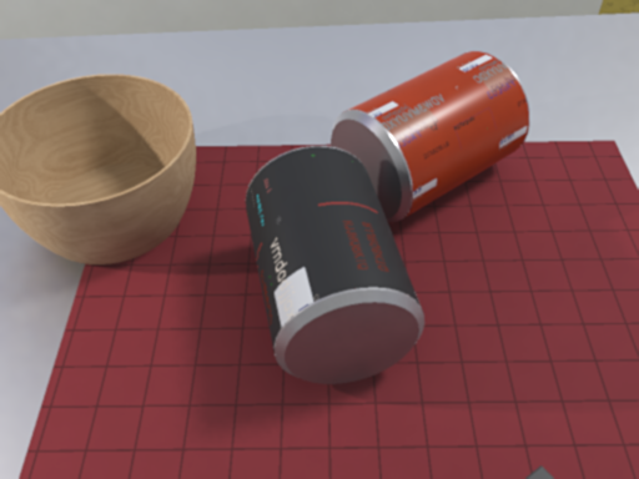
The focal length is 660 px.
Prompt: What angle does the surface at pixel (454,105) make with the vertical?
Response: 63°

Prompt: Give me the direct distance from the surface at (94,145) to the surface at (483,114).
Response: 26 cm

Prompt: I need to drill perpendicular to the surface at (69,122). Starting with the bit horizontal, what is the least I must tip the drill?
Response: 11°

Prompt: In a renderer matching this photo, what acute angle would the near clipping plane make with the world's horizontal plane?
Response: 43°

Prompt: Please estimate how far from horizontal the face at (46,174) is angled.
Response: 68°

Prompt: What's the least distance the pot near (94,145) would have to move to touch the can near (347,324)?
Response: 4 cm

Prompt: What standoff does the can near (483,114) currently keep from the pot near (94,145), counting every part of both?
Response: 8 cm

